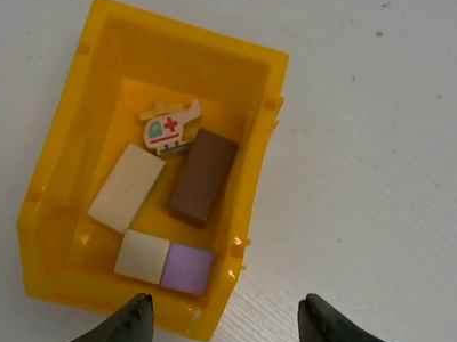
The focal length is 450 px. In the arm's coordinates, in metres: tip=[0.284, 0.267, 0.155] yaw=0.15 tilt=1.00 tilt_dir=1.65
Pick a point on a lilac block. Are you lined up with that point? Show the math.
Lilac block: at (187, 266)
Spot straight below the gripper: (205, 303)
Gap right in the picture ≈ -0.011 m
Gap up in the picture ≈ 0.024 m
Picture right, in the arm's axes = (cos(yaw), sin(yaw)) = (cos(0.15), sin(0.15)) = (0.989, 0.149)
Picture up, in the arm's axes = (-sin(yaw), cos(yaw)) = (-0.149, 0.989)
Move = gap right × picture right + gap up × picture up = -0.011 × (0.989, 0.149) + 0.024 × (-0.149, 0.989) = (-0.014, 0.022) m
Goal = tip + move = (0.284, 0.267) + (-0.014, 0.022) = (0.270, 0.289) m
Distance to move = √((-0.014)² + 0.022²) = 0.026 m
Lined up (within 0.02 m)? 0.026 ≥ 0.02, so no
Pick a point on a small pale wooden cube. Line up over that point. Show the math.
Small pale wooden cube: at (142, 254)
Spot straight below the gripper: (205, 303)
Gap right in the picture ≈ -0.039 m
Gap up in the picture ≈ 0.031 m
Picture right, in the arm's axes = (cos(yaw), sin(yaw)) = (cos(0.15), sin(0.15)) = (0.989, 0.149)
Picture up, in the arm's axes = (-sin(yaw), cos(yaw)) = (-0.149, 0.989)
Move = gap right × picture right + gap up × picture up = -0.039 × (0.989, 0.149) + 0.031 × (-0.149, 0.989) = (-0.043, 0.025) m
Goal = tip + move = (0.284, 0.267) + (-0.043, 0.025) = (0.241, 0.292) m
Distance to move = √((-0.043)² + 0.025²) = 0.050 m
Lined up before moving (within 0.02 m)? 0.050 ≥ 0.02, so no
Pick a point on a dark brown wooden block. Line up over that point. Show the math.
Dark brown wooden block: at (208, 163)
Spot straight below the gripper: (205, 303)
Gap right in the picture ≈ 0.003 m
Gap up in the picture ≈ 0.092 m
Picture right, in the arm's axes = (cos(yaw), sin(yaw)) = (cos(0.15), sin(0.15)) = (0.989, 0.149)
Picture up, in the arm's axes = (-sin(yaw), cos(yaw)) = (-0.149, 0.989)
Move = gap right × picture right + gap up × picture up = 0.003 × (0.989, 0.149) + 0.092 × (-0.149, 0.989) = (-0.011, 0.091) m
Goal = tip + move = (0.284, 0.267) + (-0.011, 0.091) = (0.273, 0.358) m
Distance to move = √((-0.011)² + 0.091²) = 0.092 m
Lined up before moving (within 0.02 m)? 0.092 ≥ 0.02, so no
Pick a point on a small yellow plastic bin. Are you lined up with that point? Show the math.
Small yellow plastic bin: at (139, 58)
Spot straight below the gripper: (205, 303)
Gap right in the picture ≈ -0.043 m
Gap up in the picture ≈ 0.161 m
Picture right, in the arm's axes = (cos(yaw), sin(yaw)) = (cos(0.15), sin(0.15)) = (0.989, 0.149)
Picture up, in the arm's axes = (-sin(yaw), cos(yaw)) = (-0.149, 0.989)
Move = gap right × picture right + gap up × picture up = -0.043 × (0.989, 0.149) + 0.161 × (-0.149, 0.989) = (-0.067, 0.153) m
Goal = tip + move = (0.284, 0.267) + (-0.067, 0.153) = (0.217, 0.420) m
Distance to move = √((-0.067)² + 0.153²) = 0.167 m
Lined up (within 0.02 m)? 0.167 ≥ 0.02, so no
